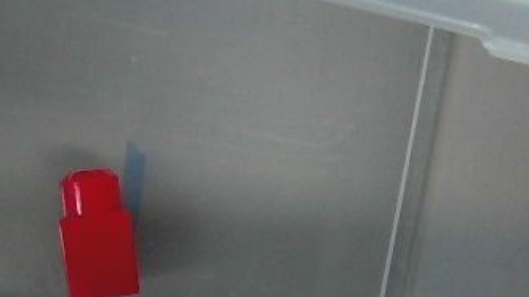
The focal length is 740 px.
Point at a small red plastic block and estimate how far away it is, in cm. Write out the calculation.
Location: (99, 254)
Opposite edges: (62, 239), (130, 229)
Size in pixels = sqrt((130 - 62)**2 + (239 - 229)**2) = 69 px
True size ~ 3.0 cm
Depth = focal length * true size / size in pixels = 740 * 3.0 / 69 = 32.2 cm
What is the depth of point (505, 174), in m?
0.39
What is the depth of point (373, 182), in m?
0.38
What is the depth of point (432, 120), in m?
0.38
